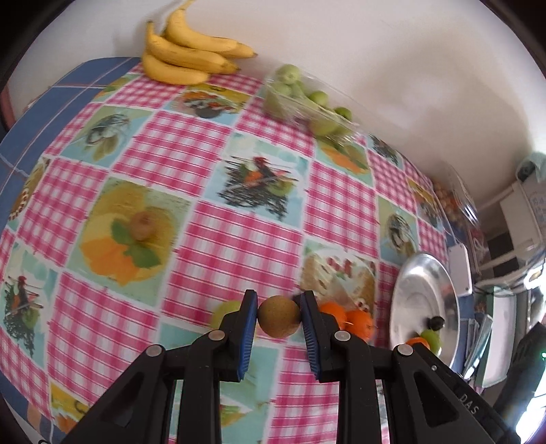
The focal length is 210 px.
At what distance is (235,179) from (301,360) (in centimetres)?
20.8

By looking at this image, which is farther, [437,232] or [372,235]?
[437,232]

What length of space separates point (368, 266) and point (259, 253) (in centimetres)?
14.7

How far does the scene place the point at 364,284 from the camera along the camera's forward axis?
24.4cm

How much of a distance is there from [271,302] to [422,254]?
27.3cm

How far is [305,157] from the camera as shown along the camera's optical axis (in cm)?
28.2

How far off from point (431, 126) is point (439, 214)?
0.715ft

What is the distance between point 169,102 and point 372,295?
401 millimetres

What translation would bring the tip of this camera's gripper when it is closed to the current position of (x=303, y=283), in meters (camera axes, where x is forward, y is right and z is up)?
(0.085, 0.028, -0.010)

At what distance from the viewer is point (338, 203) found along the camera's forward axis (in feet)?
0.90

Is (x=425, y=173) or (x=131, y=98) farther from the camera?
(x=425, y=173)

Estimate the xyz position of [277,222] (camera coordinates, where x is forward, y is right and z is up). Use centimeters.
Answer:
(22.9, 0.1, 1.9)

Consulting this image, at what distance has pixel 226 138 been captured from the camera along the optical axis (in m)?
0.25

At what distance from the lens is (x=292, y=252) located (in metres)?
0.22

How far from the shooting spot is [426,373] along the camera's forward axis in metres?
0.05

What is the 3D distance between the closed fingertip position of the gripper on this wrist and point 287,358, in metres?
0.10

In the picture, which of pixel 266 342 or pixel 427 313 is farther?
pixel 427 313

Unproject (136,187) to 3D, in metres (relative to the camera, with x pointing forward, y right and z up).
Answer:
(0.184, -0.152, 0.057)

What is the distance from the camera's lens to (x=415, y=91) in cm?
28.8

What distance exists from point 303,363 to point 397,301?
16.5 centimetres

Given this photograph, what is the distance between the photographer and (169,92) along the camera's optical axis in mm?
248

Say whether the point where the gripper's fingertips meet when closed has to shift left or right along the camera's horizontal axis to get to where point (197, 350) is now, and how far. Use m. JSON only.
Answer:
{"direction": "left", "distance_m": 0.028}

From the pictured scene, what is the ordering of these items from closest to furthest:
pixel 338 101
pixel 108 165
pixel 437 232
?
pixel 108 165 < pixel 338 101 < pixel 437 232

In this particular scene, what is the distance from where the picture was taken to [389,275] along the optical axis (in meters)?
0.27

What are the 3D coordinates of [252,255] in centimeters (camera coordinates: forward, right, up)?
(20.7, -2.4, -1.5)

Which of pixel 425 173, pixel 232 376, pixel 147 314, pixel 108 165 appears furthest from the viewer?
pixel 425 173

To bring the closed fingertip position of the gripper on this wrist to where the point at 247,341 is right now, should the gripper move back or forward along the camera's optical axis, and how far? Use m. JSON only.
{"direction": "back", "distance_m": 0.051}
